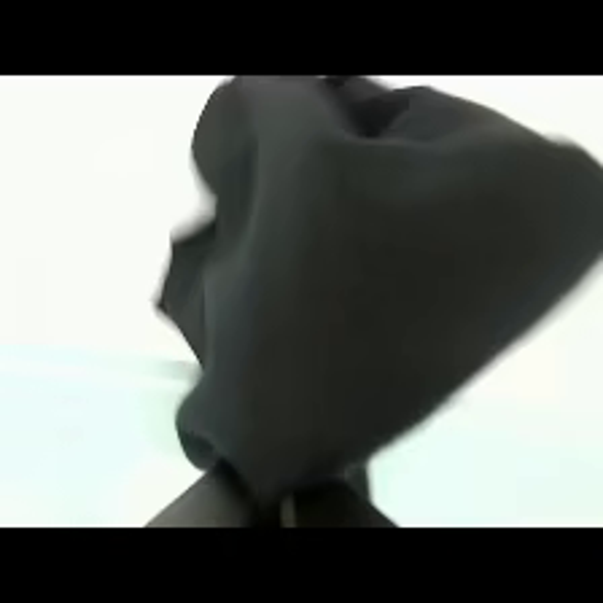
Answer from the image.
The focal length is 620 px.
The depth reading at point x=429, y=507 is 416 mm.
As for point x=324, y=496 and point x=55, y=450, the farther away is point x=55, y=450.
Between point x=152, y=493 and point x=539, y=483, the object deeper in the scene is point x=152, y=493.
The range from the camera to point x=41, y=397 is 496 mm.
